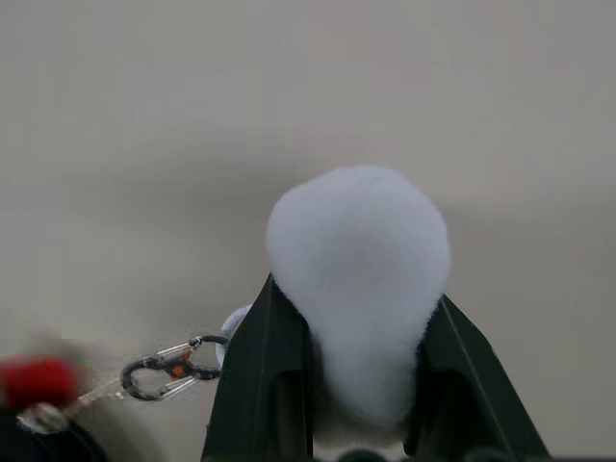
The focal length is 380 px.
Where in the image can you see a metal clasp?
[158,371]

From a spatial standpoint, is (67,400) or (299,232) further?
(67,400)

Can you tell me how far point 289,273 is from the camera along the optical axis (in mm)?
69

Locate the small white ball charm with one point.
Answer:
[359, 250]

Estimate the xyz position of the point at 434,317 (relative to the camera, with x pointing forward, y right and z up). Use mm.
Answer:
(67, 23, -15)

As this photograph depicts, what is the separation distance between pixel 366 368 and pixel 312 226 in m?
0.026

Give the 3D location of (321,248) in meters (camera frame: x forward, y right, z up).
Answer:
(0.068, 0.003, -0.003)

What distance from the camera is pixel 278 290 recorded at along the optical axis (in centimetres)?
7.2

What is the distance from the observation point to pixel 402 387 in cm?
6.4

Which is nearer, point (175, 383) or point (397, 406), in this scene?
point (397, 406)

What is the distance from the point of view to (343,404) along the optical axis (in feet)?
0.214

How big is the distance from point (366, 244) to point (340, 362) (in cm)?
2.0

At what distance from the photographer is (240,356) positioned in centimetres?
6.1

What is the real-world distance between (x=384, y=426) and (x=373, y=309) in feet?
0.068

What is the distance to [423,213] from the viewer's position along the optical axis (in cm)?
7.0

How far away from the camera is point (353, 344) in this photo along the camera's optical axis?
0.064m

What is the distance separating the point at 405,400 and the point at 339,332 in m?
0.016

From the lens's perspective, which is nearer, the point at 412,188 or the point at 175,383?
the point at 412,188

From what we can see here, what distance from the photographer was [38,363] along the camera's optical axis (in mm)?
137
